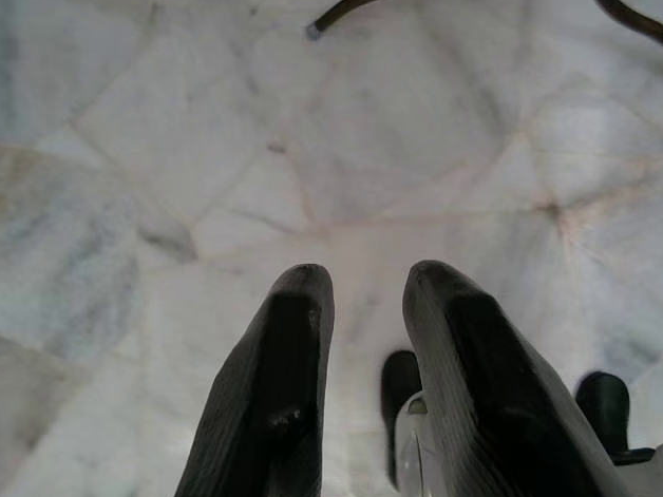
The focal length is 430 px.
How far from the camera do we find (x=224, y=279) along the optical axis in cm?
71.6

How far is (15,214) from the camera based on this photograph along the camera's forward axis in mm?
826

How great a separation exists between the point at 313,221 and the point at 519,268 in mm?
343

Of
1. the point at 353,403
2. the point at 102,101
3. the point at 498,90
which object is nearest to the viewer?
the point at 353,403

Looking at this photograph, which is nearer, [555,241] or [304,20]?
[555,241]

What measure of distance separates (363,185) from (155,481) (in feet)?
1.921

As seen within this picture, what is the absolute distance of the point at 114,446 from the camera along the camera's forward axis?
686 millimetres

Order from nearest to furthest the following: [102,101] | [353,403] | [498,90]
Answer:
[353,403]
[498,90]
[102,101]

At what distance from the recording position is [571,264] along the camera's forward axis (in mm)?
661

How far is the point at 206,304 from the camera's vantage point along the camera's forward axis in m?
0.711

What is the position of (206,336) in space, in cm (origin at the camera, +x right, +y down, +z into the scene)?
(-20.7, 14.5, 70.1)

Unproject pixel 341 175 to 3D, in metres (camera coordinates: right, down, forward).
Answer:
(0.017, -0.126, 0.729)

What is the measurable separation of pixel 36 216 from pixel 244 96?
18.30 inches

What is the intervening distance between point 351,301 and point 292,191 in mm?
214

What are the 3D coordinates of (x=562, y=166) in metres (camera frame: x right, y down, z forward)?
(0.383, -0.137, 0.693)

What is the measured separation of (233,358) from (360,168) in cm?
66.7

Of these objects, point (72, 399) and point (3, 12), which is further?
point (3, 12)

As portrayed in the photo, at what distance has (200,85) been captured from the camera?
32.73 inches

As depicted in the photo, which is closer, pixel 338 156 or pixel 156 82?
pixel 338 156

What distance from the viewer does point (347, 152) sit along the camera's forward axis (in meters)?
0.741

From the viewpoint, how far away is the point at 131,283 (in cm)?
73.5

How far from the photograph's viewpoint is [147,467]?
0.675 meters

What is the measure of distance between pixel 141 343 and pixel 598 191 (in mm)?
794
